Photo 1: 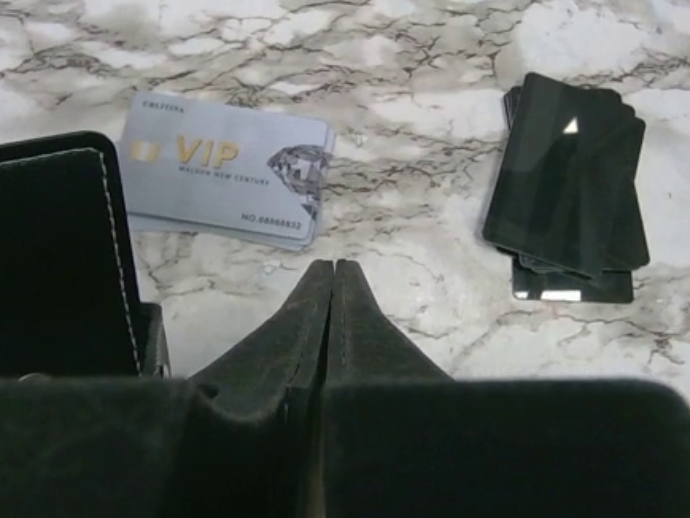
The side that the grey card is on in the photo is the left.
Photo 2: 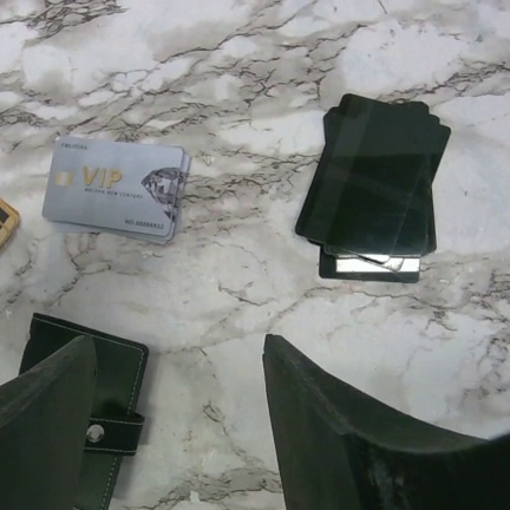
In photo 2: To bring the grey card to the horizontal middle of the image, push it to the right.
